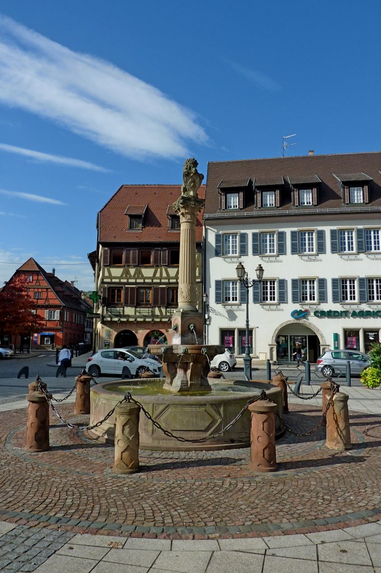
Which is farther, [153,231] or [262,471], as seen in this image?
[153,231]

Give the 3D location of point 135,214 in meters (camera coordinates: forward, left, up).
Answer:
(39.94, 4.85, 6.41)

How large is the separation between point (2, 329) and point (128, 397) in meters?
41.1

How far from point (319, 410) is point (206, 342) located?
70.9 feet

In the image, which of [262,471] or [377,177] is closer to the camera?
[262,471]

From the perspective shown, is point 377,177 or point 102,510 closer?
point 102,510

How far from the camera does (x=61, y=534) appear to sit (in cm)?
464

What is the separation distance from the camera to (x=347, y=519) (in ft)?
16.6

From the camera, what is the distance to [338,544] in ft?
14.5

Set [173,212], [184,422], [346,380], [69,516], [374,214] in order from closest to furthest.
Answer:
[69,516] → [184,422] → [346,380] → [374,214] → [173,212]

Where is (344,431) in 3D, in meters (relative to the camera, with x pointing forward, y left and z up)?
(8.23, -2.82, -2.64)

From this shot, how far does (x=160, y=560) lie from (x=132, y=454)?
2.74 metres

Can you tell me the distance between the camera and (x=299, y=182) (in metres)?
34.6

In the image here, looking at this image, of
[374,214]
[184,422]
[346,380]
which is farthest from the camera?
[374,214]

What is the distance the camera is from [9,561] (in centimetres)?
407

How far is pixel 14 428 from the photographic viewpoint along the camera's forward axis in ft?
32.9

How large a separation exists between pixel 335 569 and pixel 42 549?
2.71 m

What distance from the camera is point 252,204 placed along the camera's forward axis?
117 ft

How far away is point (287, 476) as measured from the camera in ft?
21.7

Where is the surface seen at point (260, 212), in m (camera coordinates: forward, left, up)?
(34.47, -5.38, 5.66)

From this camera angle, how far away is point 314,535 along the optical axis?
4621mm

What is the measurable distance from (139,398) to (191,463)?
155 cm

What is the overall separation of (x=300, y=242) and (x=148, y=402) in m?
27.8
